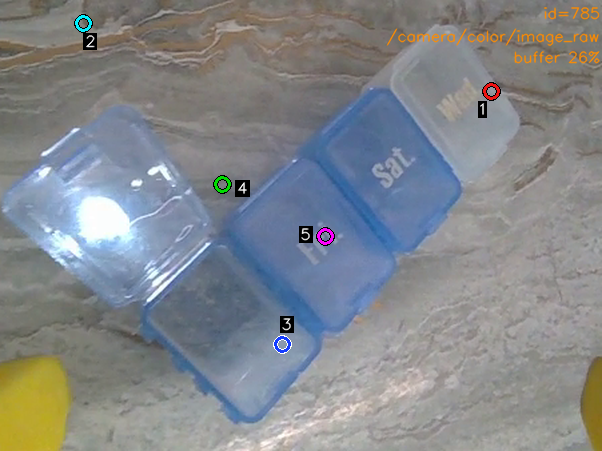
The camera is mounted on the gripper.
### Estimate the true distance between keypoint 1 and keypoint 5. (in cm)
About 6.6 centimetres

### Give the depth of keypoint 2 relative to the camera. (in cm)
About 13.1 centimetres

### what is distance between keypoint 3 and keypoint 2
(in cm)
About 9.5 centimetres

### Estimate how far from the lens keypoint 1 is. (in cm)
About 14.7 centimetres

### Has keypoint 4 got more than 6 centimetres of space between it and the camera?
Yes

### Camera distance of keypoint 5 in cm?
About 13.0 centimetres

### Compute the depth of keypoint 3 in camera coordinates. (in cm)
About 12.9 centimetres

